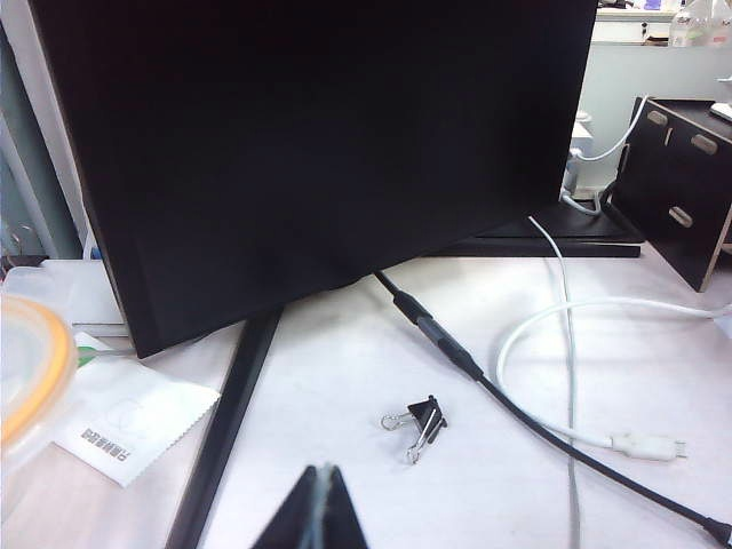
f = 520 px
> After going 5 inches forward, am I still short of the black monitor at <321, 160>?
Yes
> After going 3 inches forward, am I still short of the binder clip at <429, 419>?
Yes
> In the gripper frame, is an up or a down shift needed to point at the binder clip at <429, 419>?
The gripper should go down.
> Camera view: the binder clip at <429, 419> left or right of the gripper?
I'd say right.
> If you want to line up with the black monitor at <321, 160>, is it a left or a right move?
The black monitor at <321, 160>? left.
